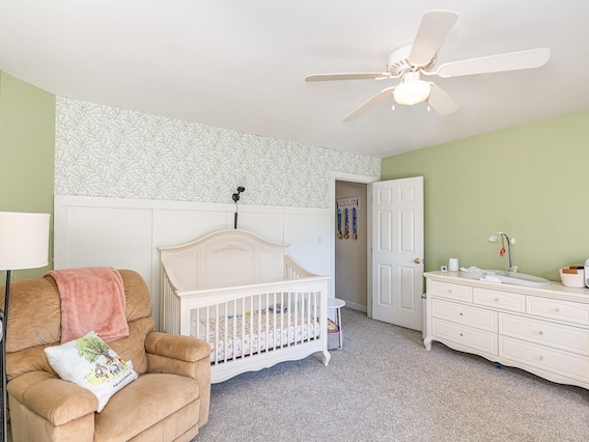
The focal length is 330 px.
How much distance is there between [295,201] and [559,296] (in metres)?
2.68

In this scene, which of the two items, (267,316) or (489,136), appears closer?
(267,316)

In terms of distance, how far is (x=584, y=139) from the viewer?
2.95m

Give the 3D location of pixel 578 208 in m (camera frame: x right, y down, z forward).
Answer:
(2.57, -0.12, 2.98)

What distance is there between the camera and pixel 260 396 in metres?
2.47

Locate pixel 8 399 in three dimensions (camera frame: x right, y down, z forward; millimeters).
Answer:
(-1519, 951, 1717)

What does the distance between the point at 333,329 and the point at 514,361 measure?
1617 millimetres

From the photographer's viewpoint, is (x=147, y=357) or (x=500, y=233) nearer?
(x=147, y=357)

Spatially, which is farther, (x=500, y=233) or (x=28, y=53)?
(x=500, y=233)

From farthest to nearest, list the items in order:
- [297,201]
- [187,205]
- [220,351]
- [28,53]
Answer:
[297,201] > [187,205] > [220,351] > [28,53]

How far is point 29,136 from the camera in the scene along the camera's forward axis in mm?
2391

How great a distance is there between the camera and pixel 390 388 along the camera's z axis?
8.55 ft

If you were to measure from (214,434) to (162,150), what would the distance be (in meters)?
2.40

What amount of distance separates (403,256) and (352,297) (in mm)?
1398

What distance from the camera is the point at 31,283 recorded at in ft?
6.41

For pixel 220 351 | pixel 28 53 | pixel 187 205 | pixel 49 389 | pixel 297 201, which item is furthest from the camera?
pixel 297 201

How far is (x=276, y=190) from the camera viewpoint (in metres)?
3.89

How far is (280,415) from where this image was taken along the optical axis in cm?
223

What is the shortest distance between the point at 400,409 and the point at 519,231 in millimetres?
2257

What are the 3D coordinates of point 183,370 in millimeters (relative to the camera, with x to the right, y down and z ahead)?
(-685, 921, 1993)

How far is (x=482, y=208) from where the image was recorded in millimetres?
3683

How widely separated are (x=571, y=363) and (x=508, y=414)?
718mm

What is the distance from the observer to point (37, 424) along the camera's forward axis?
1.47 m
